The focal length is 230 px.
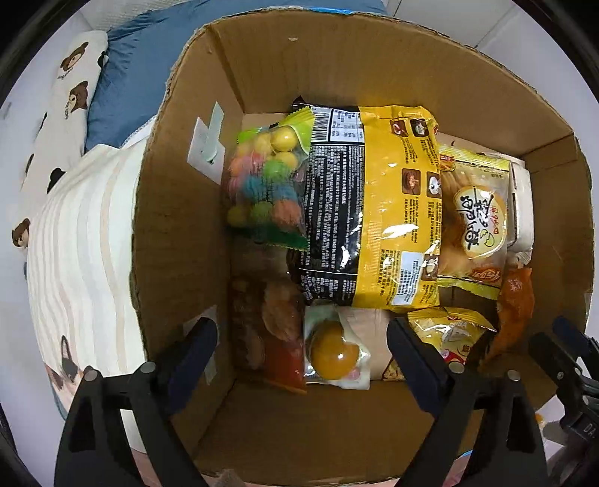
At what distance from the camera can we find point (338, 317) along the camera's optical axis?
6.24 inches

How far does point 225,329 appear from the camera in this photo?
154mm

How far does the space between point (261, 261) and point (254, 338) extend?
0.188 ft

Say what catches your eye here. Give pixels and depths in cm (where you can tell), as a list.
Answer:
- bear-print pillow [71,86]
- egg-yolk pack [333,348]: 14.5 cm
- cream striped blanket [82,239]
- open cardboard box [179,232]: 9.8 cm
- orange pack [515,304]
- blue pillow [127,75]

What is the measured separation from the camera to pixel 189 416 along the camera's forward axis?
8.8cm

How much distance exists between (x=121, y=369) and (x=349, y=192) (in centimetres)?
26.7

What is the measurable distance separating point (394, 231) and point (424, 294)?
1.82 inches

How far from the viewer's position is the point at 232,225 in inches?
5.93

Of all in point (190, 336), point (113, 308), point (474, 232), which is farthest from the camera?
point (113, 308)

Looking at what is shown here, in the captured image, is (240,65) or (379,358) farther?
(379,358)

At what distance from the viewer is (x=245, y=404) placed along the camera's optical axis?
0.436 ft

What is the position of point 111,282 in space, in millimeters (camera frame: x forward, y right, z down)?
(157, -171, 27)

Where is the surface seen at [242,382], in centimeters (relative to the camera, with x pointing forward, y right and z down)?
(15.8, -4.6, 10.3)

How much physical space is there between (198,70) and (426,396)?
0.573 feet

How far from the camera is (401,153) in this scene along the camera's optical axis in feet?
0.415

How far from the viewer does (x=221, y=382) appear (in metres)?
0.135

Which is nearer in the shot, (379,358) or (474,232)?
(474,232)

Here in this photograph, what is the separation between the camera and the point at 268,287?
0.157m
